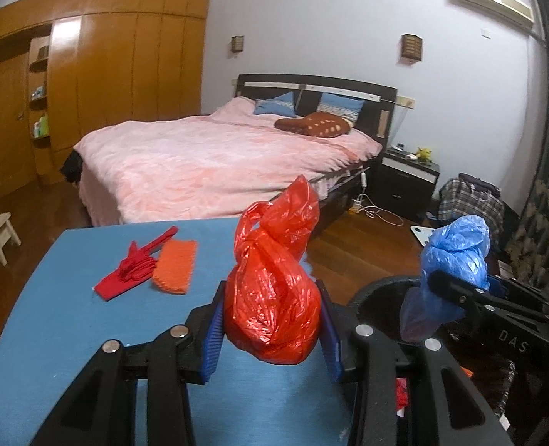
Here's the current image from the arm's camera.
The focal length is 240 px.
Report the depth value at the knotted red plastic bag at pixel (271, 290). Give it in centimetres.
Answer: I'd say 9.6 cm.
How much depth separates the red cloth at pixel (132, 267) from the spot at (388, 115) in centimetres?
Answer: About 144.0 cm.
Could you check which is nearer to the camera, the blue bag at pixel (456, 255) or the bin at pixel (383, 302)?
Answer: Pretty sure it's the blue bag.
Is the spot at (344, 101) less than 300 cm from the camera?
Answer: Yes.
What distance separates the bin at pixel (383, 302) from the spot at (247, 218) in centimetres?
Answer: I get 33.9 cm.
Which is farther away in this picture, the spot at (450, 342) or the spot at (216, 141)?
Answer: The spot at (216, 141) is further.
What's the spatial distance between the knotted red plastic bag at pixel (271, 290) and the red cloth at pixel (132, 267) in centimetres?
Answer: About 34.0 cm.
